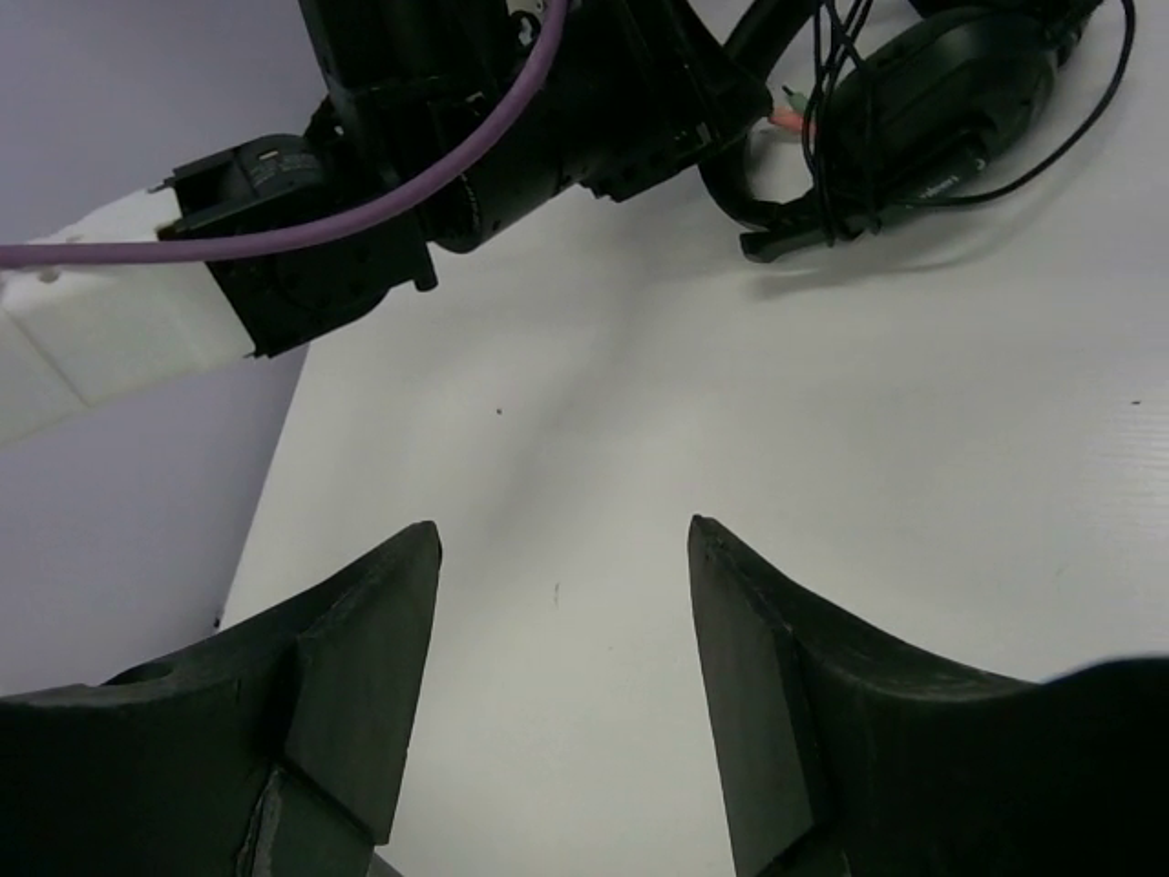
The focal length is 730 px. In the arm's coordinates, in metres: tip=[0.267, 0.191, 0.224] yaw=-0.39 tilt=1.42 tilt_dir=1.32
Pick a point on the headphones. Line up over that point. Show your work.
Headphones: at (923, 110)
Where the gripper would land: (912, 671)
Gap right in the image: about 0.073 m
Gap up in the image: about 0.201 m
Image right, in the arm's axes = (cos(yaw), sin(yaw)) = (cos(-0.39), sin(-0.39)) = (0.925, -0.380)
Image up, in the arm's axes = (-sin(yaw), cos(yaw)) = (0.380, 0.925)
Move = gap right * image right + gap up * image up = 0.073 * (0.925, -0.380) + 0.201 * (0.380, 0.925) = (0.144, 0.158) m
Target = tip + move = (0.267, 0.191) + (0.144, 0.158) = (0.411, 0.349) m
Distance to move = sqrt(0.144^2 + 0.158^2) = 0.214 m
Lined up before the move (within 0.02 m)? 0.214 >= 0.02, so no
